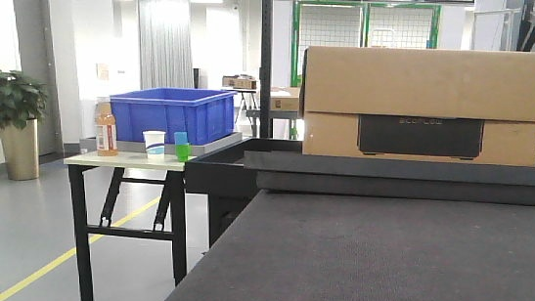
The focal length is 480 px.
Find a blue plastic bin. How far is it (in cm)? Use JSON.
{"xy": [171, 111], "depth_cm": 169.9}
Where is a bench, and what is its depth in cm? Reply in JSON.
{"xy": [490, 283], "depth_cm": 56.9}
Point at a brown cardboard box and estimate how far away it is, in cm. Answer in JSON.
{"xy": [421, 97], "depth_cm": 99.7}
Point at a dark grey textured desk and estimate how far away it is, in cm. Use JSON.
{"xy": [469, 274], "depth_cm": 59.9}
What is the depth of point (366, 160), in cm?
101.2
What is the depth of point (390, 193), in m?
1.022
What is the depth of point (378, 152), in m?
1.033
